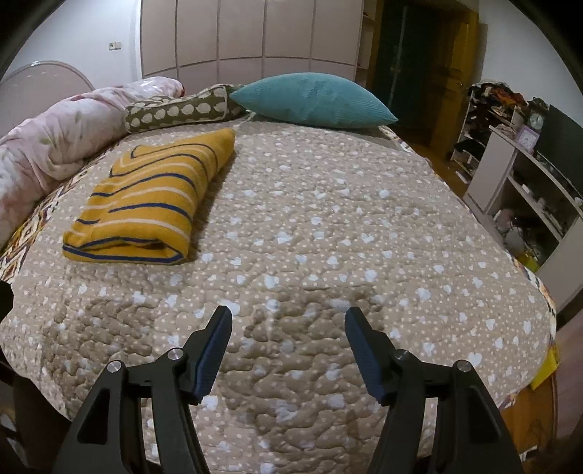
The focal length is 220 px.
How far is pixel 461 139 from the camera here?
1.491 m

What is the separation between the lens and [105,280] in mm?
190

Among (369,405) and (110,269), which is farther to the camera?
(110,269)

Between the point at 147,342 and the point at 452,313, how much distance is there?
0.970 feet

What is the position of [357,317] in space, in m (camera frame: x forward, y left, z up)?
(0.103, -0.034, -0.032)

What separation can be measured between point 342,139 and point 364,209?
0.797ft

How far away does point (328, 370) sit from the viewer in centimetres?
15.3

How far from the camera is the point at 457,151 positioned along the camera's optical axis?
5.048ft

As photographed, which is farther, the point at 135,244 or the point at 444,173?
the point at 444,173

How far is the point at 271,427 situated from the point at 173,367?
10.9 centimetres

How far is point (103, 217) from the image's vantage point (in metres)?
0.193

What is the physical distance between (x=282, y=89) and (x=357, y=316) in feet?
1.820

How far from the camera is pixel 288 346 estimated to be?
165 mm

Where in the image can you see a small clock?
(536, 119)

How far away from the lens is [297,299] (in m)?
0.192

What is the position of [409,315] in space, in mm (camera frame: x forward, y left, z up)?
(182, -114, -61)

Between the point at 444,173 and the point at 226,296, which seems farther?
the point at 444,173

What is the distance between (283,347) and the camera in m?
0.165
